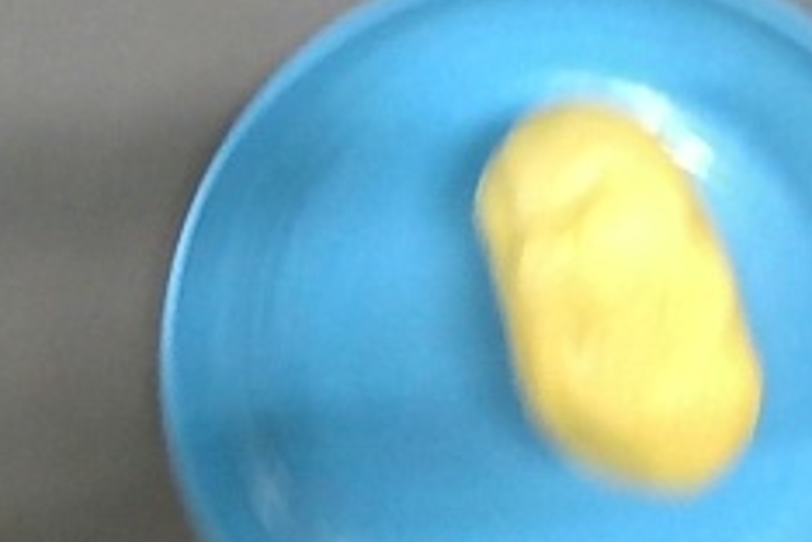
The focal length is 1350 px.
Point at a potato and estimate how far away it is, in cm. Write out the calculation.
Pixel: (615, 300)
Edges: (564, 106), (670, 491)
Span in the image = sqrt((670 - 564)^2 + (491 - 106)^2) = 399 px
True span ≈ 9.0 cm
Distance = focal length * true span / span in the image = 1350 * 9.0 / 399 = 30.5 cm
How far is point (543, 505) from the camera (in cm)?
34.1
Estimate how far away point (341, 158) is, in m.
0.335
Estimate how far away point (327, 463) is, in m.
0.340
